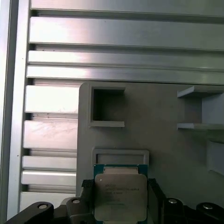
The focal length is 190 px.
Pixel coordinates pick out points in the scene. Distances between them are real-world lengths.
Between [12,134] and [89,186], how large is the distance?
0.119m

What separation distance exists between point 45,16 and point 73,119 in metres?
0.125

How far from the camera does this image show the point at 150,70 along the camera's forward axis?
212 mm

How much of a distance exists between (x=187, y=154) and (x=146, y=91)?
0.266 ft

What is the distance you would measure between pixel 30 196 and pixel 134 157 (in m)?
0.123

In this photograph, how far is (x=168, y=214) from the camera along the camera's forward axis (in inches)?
3.88

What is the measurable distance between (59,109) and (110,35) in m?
0.101

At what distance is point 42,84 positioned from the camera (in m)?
0.212

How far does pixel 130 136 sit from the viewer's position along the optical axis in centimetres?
20.0

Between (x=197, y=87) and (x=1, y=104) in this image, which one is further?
(x=1, y=104)

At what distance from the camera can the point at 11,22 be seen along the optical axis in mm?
212

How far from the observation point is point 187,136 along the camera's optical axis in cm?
20.2

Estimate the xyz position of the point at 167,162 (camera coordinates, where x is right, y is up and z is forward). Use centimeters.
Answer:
(6.0, -5.5, 20.0)

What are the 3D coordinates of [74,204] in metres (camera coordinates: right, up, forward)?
(-0.022, -0.054, 0.106)

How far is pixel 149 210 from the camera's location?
0.139 m

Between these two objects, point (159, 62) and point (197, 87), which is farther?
point (159, 62)

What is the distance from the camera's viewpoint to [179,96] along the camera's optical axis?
0.653 feet

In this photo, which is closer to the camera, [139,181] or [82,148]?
[139,181]

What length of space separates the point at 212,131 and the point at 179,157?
1.83 inches

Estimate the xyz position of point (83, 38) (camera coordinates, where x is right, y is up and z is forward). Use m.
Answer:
(-0.033, 0.084, 0.212)

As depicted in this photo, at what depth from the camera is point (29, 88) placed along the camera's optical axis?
20.8 cm
